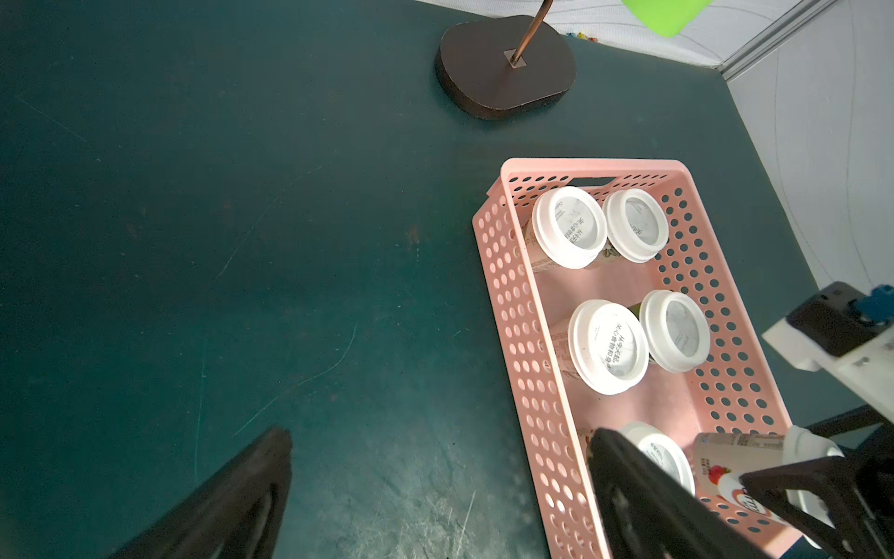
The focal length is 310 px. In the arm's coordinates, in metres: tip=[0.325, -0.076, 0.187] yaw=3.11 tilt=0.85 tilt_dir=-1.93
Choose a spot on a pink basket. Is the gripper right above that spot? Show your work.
Pink basket: at (724, 397)
Going straight down, the gripper lands at: (368, 408)
Gap right in the picture ≈ 0.374 m
Gap up in the picture ≈ 0.003 m
Picture right, in the arm's axes = (cos(yaw), sin(yaw)) = (cos(3.11), sin(3.11)) = (-1.000, 0.032)
Picture up, in the arm's axes = (-sin(yaw), cos(yaw)) = (-0.032, -1.000)
Move = gap right × picture right + gap up × picture up = 0.374 × (-1.000, 0.032) + 0.003 × (-0.032, -1.000) = (-0.374, 0.009) m
Target = tip + move = (0.325, -0.076) + (-0.374, 0.009) = (-0.049, -0.067) m
Distance to move = √((-0.374)² + 0.009²) = 0.374 m
Lined up (within 0.02 m)? 0.374 ≥ 0.02, so no
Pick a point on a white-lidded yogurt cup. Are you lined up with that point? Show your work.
White-lidded yogurt cup: at (600, 344)
Going straight down, the gripper lands at: (368, 408)
Gap right in the picture ≈ 0.181 m
Gap up in the picture ≈ 0.047 m
Picture right, in the arm's axes = (cos(yaw), sin(yaw)) = (cos(3.11), sin(3.11)) = (-1.000, 0.032)
Picture up, in the arm's axes = (-sin(yaw), cos(yaw)) = (-0.032, -1.000)
Move = gap right × picture right + gap up × picture up = 0.181 × (-1.000, 0.032) + 0.047 × (-0.032, -1.000) = (-0.183, -0.041) m
Target = tip + move = (0.325, -0.076) + (-0.183, -0.041) = (0.142, -0.117) m
Distance to move = √((-0.183)² + (-0.041)²) = 0.188 m
Lined up (within 0.02 m)? 0.188 ≥ 0.02, so no
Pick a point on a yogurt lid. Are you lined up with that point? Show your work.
Yogurt lid: at (672, 317)
Going straight down, the gripper lands at: (368, 408)
Gap right in the picture ≈ 0.264 m
Gap up in the picture ≈ 0.071 m
Picture right, in the arm's axes = (cos(yaw), sin(yaw)) = (cos(3.11), sin(3.11)) = (-1.000, 0.032)
Picture up, in the arm's axes = (-sin(yaw), cos(yaw)) = (-0.032, -1.000)
Move = gap right × picture right + gap up × picture up = 0.264 × (-1.000, 0.032) + 0.071 × (-0.032, -1.000) = (-0.266, -0.063) m
Target = tip + move = (0.325, -0.076) + (-0.266, -0.063) = (0.059, -0.139) m
Distance to move = √((-0.266)² + (-0.063)²) = 0.273 m
Lined up (within 0.02 m)? 0.273 ≥ 0.02, so no
